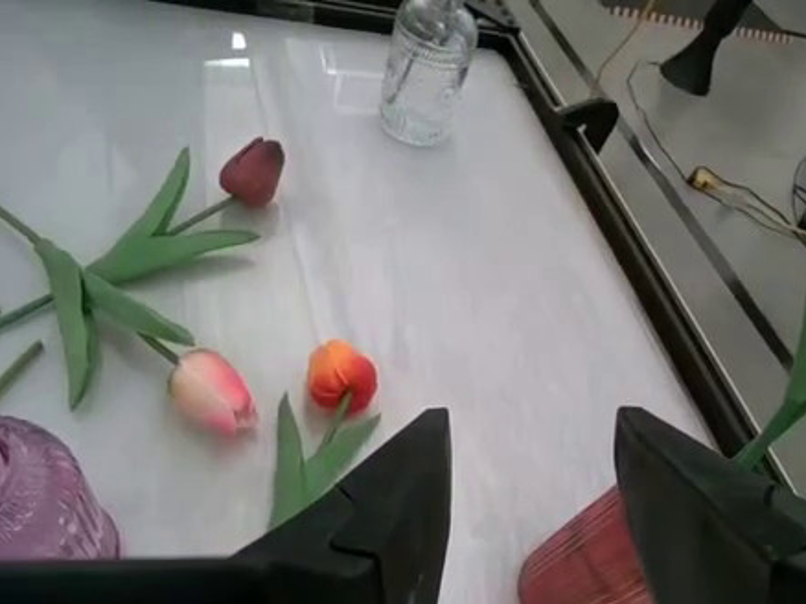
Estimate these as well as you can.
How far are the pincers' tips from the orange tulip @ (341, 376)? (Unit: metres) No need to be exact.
0.22 metres.
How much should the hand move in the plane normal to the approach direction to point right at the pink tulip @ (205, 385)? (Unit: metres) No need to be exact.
Left: 0.14 metres, down: 0.07 metres.
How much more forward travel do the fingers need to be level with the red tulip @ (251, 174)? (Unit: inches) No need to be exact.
11 inches.
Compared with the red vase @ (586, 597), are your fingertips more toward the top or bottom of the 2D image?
Top.
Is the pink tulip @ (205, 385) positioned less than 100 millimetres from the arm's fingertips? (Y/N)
N.
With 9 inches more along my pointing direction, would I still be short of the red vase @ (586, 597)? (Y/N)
N.
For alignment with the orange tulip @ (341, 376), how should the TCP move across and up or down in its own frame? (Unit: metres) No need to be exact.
Left: 0.08 metres, down: 0.08 metres.
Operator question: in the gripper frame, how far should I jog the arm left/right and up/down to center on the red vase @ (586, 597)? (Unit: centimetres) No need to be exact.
Right: 4 centimetres, down: 14 centimetres.
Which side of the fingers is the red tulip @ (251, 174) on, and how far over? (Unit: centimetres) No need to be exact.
Left: 15 centimetres.
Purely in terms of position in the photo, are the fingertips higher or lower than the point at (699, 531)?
Higher.
